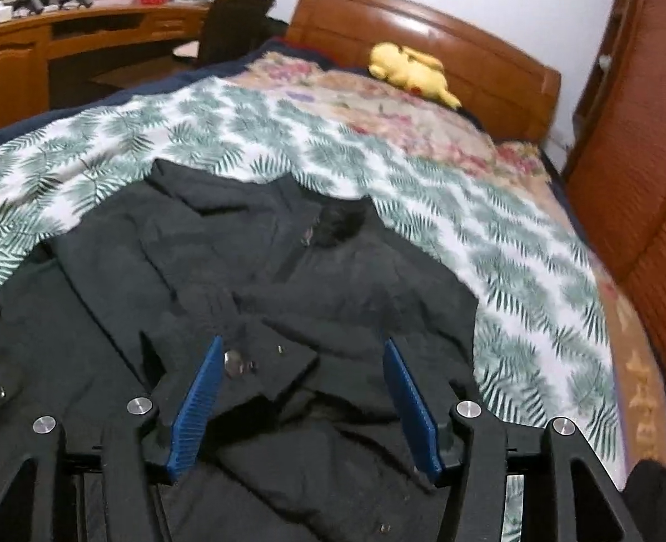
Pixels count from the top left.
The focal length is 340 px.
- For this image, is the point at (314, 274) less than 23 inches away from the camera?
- Yep.
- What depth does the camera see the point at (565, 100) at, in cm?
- 137.6 centimeters.
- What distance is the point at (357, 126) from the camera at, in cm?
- 97.1 centimeters.
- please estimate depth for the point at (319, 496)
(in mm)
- 200 millimeters.
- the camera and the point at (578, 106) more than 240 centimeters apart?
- Nope.
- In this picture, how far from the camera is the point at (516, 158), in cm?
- 126.6 centimeters.
